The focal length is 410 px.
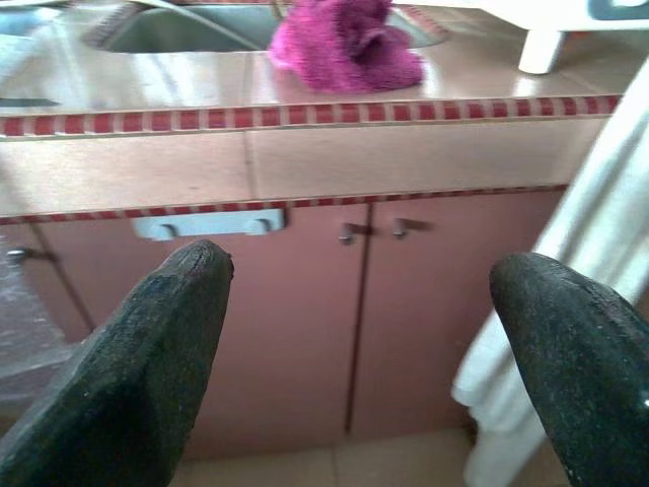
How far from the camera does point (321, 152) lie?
0.32 m

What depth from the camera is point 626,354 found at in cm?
6.1

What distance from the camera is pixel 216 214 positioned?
399 millimetres

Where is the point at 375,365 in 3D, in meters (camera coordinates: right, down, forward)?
(0.082, 0.209, 0.654)

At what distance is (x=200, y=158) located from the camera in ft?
1.01

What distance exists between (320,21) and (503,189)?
22.0 centimetres

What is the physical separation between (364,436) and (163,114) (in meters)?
0.79

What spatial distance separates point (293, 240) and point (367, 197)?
4.57 inches

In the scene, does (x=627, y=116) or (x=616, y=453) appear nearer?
(x=616, y=453)

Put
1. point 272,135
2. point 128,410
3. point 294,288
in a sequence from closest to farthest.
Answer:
point 128,410 < point 272,135 < point 294,288

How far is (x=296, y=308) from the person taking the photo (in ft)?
1.73

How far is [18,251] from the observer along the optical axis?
34.6cm

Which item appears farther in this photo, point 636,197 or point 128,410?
point 636,197

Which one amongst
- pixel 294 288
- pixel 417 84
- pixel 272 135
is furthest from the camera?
pixel 294 288

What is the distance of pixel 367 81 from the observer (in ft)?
1.06

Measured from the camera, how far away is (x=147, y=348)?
0.201 ft

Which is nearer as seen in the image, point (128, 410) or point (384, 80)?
point (128, 410)

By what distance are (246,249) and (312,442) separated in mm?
582

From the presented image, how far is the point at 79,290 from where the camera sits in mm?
439

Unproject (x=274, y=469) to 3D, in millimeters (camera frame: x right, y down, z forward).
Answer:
(-104, 478, 827)

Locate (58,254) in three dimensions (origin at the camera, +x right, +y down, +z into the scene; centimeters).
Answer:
(-26.4, 1.7, 39.8)

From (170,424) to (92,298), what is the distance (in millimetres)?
451

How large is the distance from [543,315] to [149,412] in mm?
72
